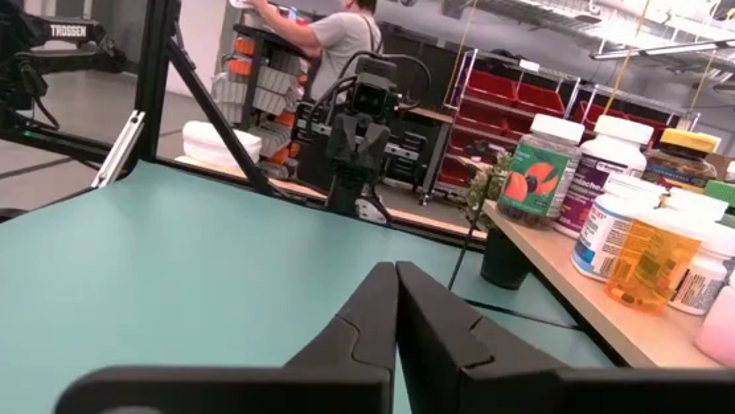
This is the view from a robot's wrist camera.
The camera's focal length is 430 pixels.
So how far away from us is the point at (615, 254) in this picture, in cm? About 34.3 cm.
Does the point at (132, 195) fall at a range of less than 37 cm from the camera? No.
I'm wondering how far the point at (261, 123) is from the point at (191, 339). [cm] About 273.6 cm.
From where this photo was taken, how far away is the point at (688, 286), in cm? About 32.1 cm.
